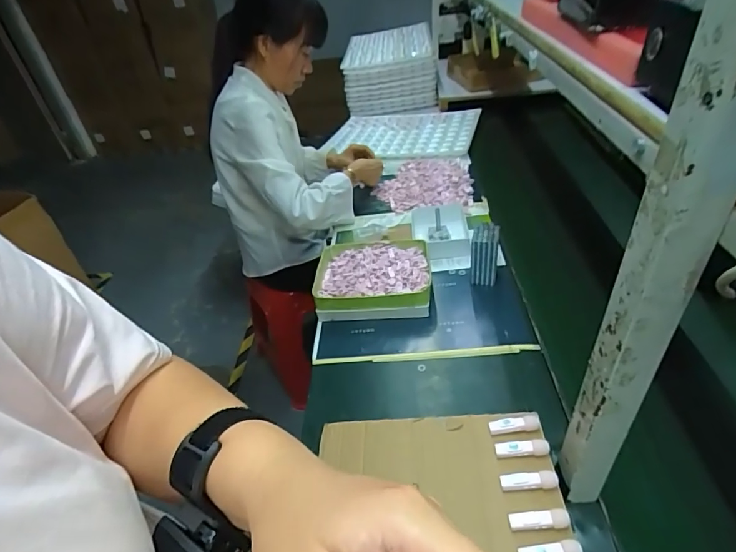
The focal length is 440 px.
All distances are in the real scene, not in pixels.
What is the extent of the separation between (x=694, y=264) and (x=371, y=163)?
0.935m

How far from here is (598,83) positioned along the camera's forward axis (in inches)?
18.31

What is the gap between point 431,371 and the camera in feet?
2.496

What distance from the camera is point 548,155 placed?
1.450 metres

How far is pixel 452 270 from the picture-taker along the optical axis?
3.120 ft

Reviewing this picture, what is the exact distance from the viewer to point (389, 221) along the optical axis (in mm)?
1140

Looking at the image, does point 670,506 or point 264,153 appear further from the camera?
point 264,153

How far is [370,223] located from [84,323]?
2.982ft

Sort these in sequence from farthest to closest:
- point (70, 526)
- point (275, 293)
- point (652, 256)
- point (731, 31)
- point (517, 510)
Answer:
point (275, 293), point (517, 510), point (652, 256), point (731, 31), point (70, 526)

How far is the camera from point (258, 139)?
1044mm

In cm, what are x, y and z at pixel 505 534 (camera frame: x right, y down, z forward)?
(15.2, 28.5, 48.6)

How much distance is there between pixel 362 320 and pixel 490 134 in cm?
90.6

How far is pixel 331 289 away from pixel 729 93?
732 mm

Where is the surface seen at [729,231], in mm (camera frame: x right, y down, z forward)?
(247, -31, 302)

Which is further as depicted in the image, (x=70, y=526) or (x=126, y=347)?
(x=126, y=347)

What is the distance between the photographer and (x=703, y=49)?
0.847 feet

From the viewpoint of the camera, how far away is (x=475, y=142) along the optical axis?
1.492 meters

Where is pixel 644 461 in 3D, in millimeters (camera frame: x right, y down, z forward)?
(400, 269, 638)

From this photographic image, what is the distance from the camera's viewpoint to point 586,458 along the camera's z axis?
0.504 meters

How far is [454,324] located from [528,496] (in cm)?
36.9

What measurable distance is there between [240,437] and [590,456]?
42.2 centimetres

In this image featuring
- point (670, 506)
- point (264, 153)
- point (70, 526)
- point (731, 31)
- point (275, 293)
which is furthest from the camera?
point (275, 293)

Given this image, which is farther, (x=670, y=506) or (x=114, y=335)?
(x=670, y=506)
